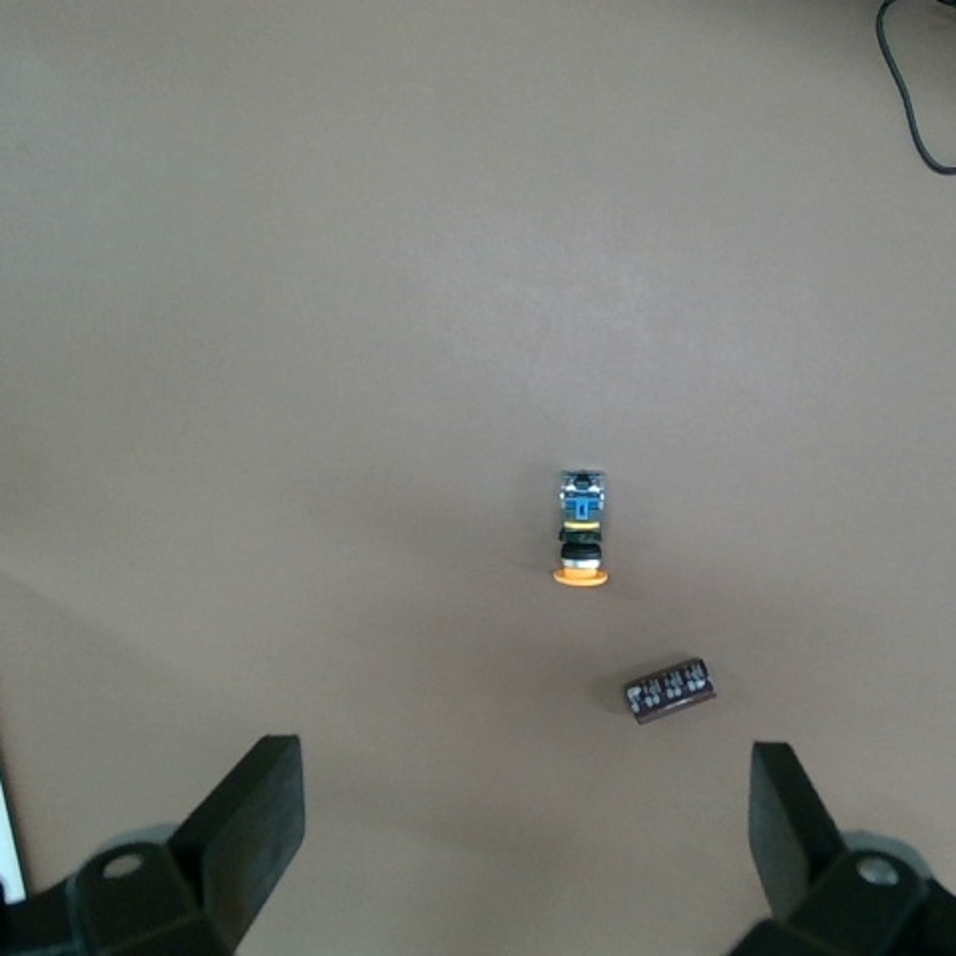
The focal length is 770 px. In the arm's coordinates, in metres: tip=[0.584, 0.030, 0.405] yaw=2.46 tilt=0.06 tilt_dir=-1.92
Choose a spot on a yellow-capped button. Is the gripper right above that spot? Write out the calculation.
Yellow-capped button: at (580, 534)
Going straight down, the gripper lands at: (574, 533)
Gap right in the image ≈ 0.004 m
Gap up in the image ≈ 0.000 m
Image right, in the arm's axes = (cos(yaw), sin(yaw)) = (cos(2.46), sin(2.46)) = (-0.777, 0.630)
Image up, in the arm's axes = (-sin(yaw), cos(yaw)) = (-0.630, -0.777)
Move = gap right * image right + gap up * image up = 0.004 * (-0.777, 0.630) + 0.000 * (-0.630, -0.777) = (-0.003, 0.003) m
New position = tip + move = (0.584, 0.030) + (-0.003, 0.003) = (0.581, 0.033) m
Length of the move = sqrt((-0.003)^2 + 0.003^2) = 0.004 m
Lined up (within 0.02 m)? 0.004 < 0.02, so yes
